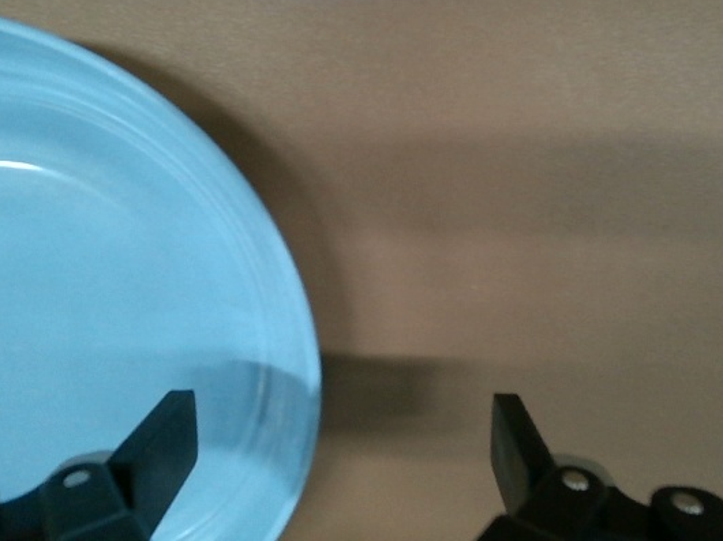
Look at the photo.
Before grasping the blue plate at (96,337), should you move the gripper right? no
